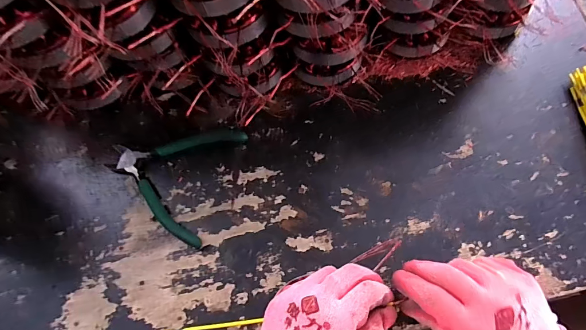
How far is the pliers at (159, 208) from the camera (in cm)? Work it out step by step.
Edges: (239, 129), (189, 247)
Real size across the line of sight ~ 13.8 cm
Size in the image = sqrt((239 - 189)**2 + (247 - 129)**2) = 128 px
Focal length ~ 340 px
Depth = focal length * real size / size in the image = 340 * 13.8 / 128 = 36.7 cm
